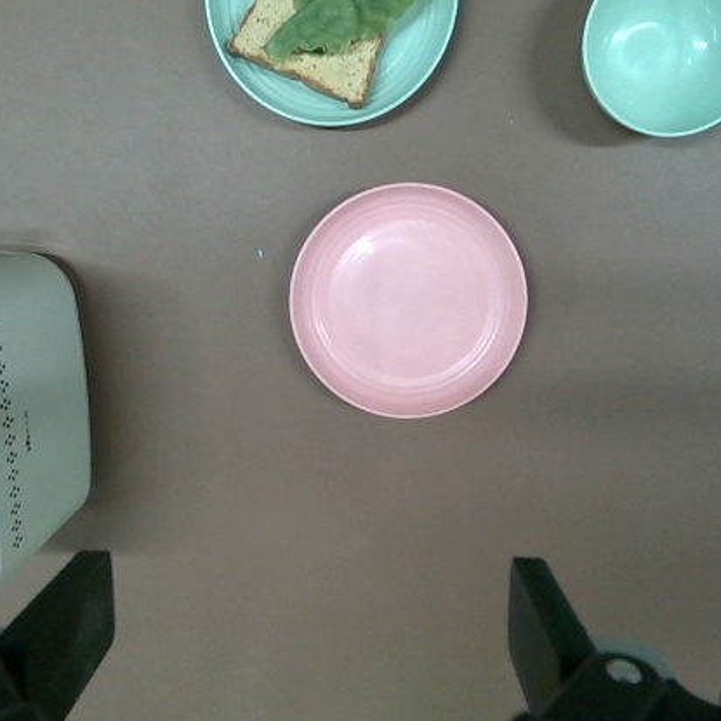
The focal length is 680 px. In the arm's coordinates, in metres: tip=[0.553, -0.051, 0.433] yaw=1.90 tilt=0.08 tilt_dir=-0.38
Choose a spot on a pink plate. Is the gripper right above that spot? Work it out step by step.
Pink plate: at (409, 284)
Where the gripper would land: (370, 334)
Error right in the image ≈ 0.034 m
Error up in the image ≈ 0.043 m
Image right, in the arm's axes = (cos(yaw), sin(yaw)) = (cos(1.90), sin(1.90)) = (-0.323, 0.946)
Image up, in the arm's axes = (-sin(yaw), cos(yaw)) = (-0.946, -0.323)
Move = error right × image right + error up × image up = 0.034 × (-0.323, 0.946) + 0.043 × (-0.946, -0.323) = (-0.052, 0.018) m
Target = tip + move = (0.553, -0.051) + (-0.052, 0.018) = (0.501, -0.033) m
Distance to move = √((-0.052)² + 0.018²) = 0.055 m
Lined up (within 0.02 m)? 0.055 ≥ 0.02, so no
